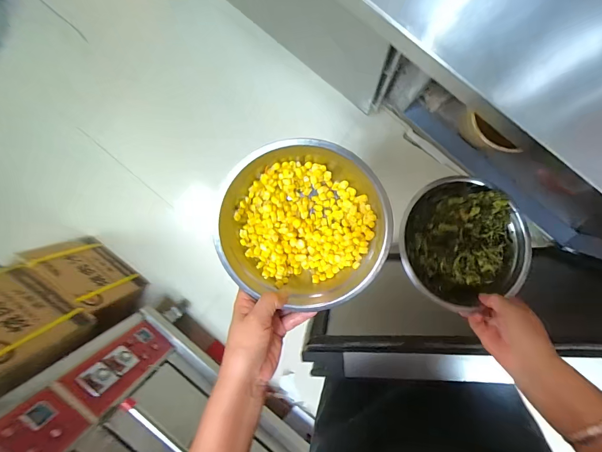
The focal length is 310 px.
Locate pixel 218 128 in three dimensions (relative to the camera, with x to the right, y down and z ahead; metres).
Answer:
(-0.398, -0.473, 1.479)

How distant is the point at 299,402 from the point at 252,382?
1.191 meters

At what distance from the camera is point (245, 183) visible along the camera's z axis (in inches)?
13.52

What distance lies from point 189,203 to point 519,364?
1.416 meters

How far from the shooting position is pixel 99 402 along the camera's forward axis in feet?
2.828

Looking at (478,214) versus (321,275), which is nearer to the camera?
(321,275)

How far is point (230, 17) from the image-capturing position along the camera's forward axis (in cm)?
127.8

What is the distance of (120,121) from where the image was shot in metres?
1.291

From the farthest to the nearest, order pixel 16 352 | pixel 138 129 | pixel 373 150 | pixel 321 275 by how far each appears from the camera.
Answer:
pixel 138 129 → pixel 373 150 → pixel 16 352 → pixel 321 275

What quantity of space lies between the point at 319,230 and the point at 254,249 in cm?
8.0

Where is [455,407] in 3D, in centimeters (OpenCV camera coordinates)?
(25.1, 29.4, 49.7)

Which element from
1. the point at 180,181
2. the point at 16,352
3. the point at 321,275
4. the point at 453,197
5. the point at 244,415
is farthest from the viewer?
the point at 180,181

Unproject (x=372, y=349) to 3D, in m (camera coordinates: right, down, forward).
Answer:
(0.113, 0.196, 0.486)

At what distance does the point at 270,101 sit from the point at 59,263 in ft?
3.961

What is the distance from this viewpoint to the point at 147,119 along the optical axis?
4.177ft

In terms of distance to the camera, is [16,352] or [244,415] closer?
[244,415]

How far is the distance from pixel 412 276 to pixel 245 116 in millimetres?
1382

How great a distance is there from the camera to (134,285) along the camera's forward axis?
1.331 m

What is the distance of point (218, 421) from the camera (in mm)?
298

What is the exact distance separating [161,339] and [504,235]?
1126 millimetres

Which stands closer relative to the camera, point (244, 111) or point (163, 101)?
point (163, 101)

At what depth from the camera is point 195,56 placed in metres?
1.332

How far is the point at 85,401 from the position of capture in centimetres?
84.5
